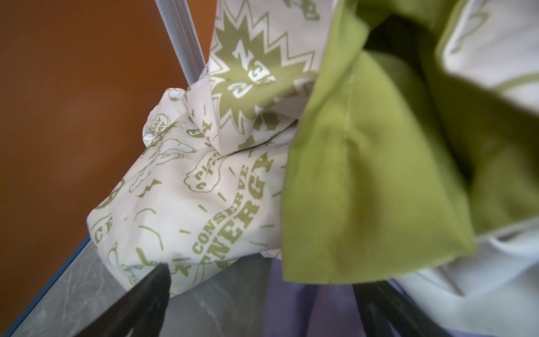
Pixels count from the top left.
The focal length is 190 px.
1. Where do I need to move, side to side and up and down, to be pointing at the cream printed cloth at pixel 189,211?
Move 42 millimetres to the left and 16 millimetres up to align with the cream printed cloth at pixel 189,211.
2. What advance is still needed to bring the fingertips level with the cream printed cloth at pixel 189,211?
26 millimetres from the fingertips.
